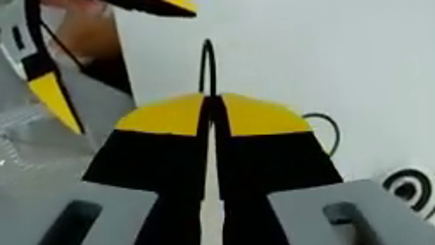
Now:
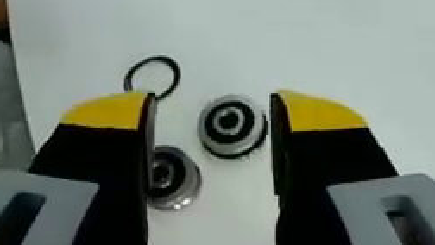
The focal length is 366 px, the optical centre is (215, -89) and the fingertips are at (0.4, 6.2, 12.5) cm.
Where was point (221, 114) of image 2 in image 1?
[397, 184]
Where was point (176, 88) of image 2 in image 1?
[339, 148]
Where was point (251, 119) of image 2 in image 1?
[428, 188]
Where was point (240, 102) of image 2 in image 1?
[417, 170]
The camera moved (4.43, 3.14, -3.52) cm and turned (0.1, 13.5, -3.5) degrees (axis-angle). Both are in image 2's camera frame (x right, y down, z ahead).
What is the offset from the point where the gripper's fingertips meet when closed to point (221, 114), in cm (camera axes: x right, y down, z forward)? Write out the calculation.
Same point in image 1: (397, 184)
Lens distortion: too large to triangulate
Estimated depth: about 20.1 cm
Right of the camera: about 0.4 cm
Down from the camera: about 12.6 cm
Offset = (right, down, depth) - fingertips = (0.4, 12.6, 20.1) - (0.4, 6.2, 12.5) = (0.0, 6.4, 7.6) cm
Between the fingers? no
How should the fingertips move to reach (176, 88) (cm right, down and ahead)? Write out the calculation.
Same point in image 1: (339, 148)
Lens distortion: too large to triangulate
Estimated depth: about 24.2 cm
Right of the camera: about -2.8 cm
Down from the camera: about 12.9 cm
Offset = (right, down, depth) - fingertips = (-2.8, 12.9, 24.2) - (0.4, 6.2, 12.5) = (-3.2, 6.7, 11.7) cm
Between the fingers? no
